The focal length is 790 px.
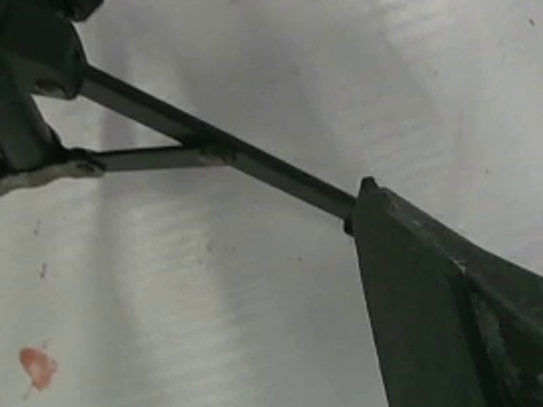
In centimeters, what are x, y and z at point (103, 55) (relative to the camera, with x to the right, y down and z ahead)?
(-5.2, -4.6, 23.6)

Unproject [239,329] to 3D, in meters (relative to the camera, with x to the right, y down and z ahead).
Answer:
(-0.009, 0.034, 0.224)

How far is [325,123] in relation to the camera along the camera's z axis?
22.1 centimetres

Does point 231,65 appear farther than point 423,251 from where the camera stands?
Yes

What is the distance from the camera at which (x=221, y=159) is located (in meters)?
0.181

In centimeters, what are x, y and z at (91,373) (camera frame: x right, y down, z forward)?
(-5.3, 4.9, 23.1)

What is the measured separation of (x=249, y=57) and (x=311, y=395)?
0.311ft

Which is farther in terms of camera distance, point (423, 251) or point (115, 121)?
point (115, 121)

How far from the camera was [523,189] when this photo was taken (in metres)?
0.211

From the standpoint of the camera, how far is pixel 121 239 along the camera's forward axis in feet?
0.760

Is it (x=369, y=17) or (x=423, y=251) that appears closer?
(x=423, y=251)

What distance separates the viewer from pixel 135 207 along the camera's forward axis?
9.10 inches

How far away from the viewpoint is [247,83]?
0.226m

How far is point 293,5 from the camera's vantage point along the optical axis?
0.225 metres

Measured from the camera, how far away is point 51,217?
0.236 metres

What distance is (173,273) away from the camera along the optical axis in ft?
0.748

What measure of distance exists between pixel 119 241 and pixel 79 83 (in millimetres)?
88

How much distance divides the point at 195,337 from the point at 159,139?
0.188 ft

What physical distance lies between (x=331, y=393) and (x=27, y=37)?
0.419 ft

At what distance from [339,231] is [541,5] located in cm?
8.1

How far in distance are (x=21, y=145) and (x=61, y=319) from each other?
8.1cm
